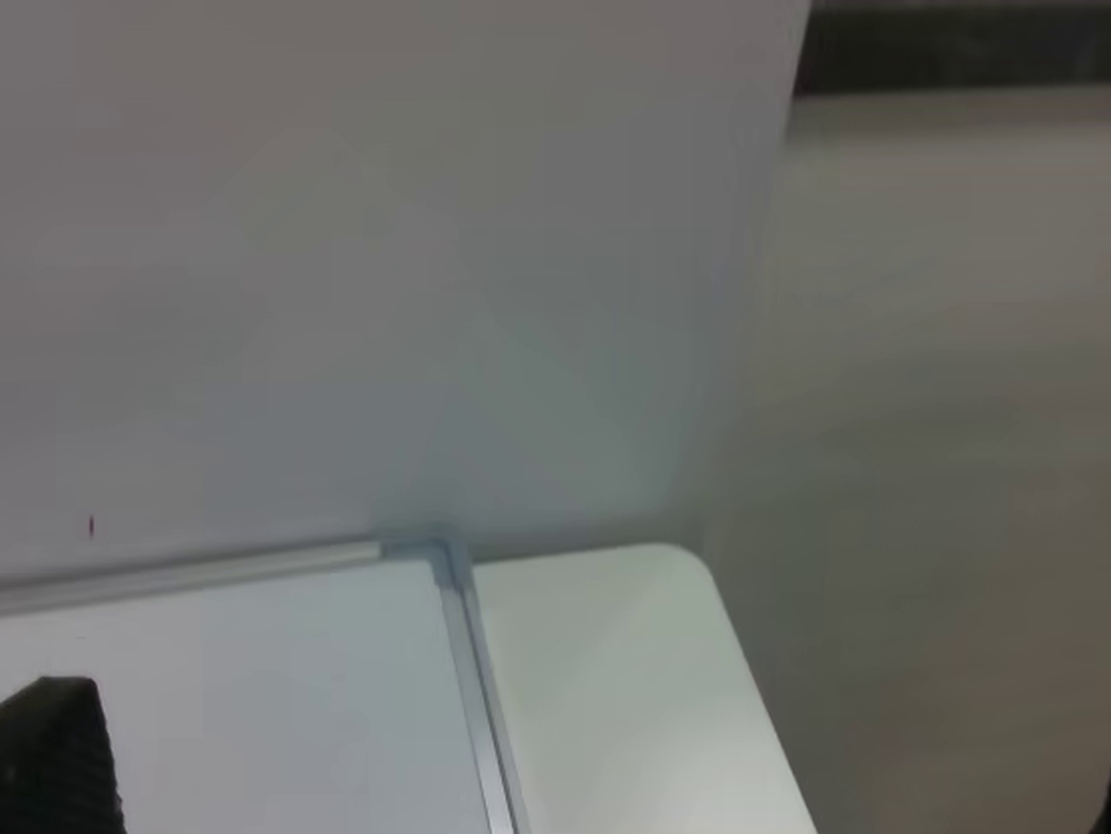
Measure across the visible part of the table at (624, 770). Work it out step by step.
Actual size ≈ 13.1 cm
Opposite edges: (524, 795), (776, 735)
Apparent size = √((776 - 524)² + (795 - 735)²) = 259 px
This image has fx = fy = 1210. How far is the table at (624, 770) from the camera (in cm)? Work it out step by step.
Distance from the camera = focal length × actual size / apparent size = 1210 × 13.1 / 259 = 61.2 cm
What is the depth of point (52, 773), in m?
0.106
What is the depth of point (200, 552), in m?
0.653
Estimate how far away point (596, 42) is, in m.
0.487
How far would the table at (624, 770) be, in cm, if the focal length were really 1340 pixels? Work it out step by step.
Distance from the camera = focal length × actual size / apparent size = 1340 × 13.1 / 259 = 67.8 cm
